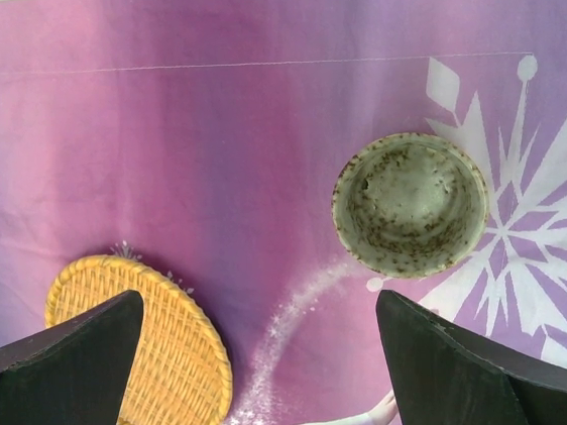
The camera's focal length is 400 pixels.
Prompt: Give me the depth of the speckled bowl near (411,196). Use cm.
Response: I'd say 22 centimetres.

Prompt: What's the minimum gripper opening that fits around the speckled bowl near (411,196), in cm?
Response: Somewhere near 7 centimetres.

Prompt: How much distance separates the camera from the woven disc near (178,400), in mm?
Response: Somewhere near 334 millimetres.

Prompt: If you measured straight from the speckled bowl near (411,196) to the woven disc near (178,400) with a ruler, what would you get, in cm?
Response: Roughly 25 centimetres in a straight line.

